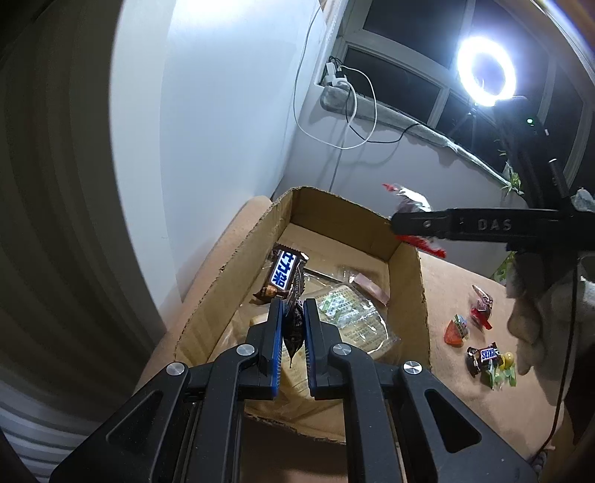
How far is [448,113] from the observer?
3.353ft

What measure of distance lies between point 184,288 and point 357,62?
1.484 metres

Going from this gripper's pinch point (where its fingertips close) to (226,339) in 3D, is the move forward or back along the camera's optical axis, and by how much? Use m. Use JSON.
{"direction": "forward", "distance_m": 0.046}

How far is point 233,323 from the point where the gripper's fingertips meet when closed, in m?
0.086

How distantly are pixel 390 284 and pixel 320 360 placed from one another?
23.1 cm

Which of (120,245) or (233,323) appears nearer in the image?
(120,245)

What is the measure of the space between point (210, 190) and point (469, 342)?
1.272 feet

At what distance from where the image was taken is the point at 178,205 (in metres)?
0.159

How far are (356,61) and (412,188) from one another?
965 millimetres

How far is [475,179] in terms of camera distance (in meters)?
0.600

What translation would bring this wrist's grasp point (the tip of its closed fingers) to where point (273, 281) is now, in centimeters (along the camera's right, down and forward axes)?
(-1.8, -0.2, 8.2)

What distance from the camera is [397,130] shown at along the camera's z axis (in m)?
0.587

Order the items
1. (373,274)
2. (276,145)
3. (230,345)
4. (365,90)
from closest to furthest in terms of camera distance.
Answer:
1. (230,345)
2. (373,274)
3. (276,145)
4. (365,90)

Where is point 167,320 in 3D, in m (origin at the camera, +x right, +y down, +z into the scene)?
(-0.110, 0.064, 0.171)

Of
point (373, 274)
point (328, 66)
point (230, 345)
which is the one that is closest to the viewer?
point (230, 345)

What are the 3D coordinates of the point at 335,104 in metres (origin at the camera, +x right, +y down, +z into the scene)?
(0.124, -0.419, 0.570)

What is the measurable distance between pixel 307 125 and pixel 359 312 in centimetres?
62.3

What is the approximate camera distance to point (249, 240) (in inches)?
7.75

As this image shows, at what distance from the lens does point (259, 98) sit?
24.1cm

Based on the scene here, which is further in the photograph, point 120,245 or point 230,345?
point 230,345

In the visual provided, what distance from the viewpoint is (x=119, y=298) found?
6.24 inches

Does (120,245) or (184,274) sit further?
(184,274)

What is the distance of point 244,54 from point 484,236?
233 mm

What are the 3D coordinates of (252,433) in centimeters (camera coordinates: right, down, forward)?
(-3.1, 13.9, 12.6)

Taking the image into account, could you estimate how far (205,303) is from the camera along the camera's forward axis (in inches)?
5.54

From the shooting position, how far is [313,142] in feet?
2.199

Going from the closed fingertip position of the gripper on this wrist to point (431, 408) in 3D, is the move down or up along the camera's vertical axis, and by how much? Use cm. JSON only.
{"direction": "down", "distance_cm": 1.7}
